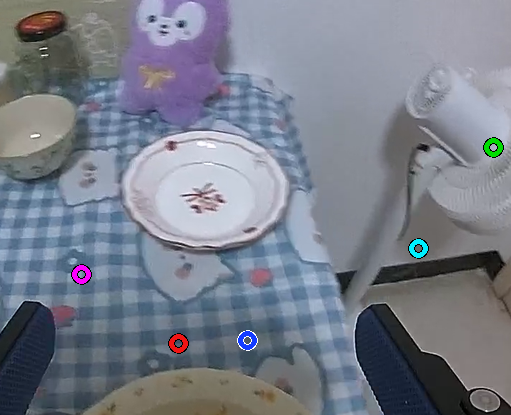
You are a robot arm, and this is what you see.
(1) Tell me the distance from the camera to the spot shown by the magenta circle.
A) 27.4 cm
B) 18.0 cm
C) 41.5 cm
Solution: C)
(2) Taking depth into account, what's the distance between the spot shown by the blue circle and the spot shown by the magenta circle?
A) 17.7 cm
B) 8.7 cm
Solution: A)
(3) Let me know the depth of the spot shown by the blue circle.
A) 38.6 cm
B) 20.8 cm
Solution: A)
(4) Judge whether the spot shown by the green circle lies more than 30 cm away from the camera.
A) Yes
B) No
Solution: A)
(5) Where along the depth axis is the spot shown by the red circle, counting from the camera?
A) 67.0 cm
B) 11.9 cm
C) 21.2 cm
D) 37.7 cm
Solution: D)
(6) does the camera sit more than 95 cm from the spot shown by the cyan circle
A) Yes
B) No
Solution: A)
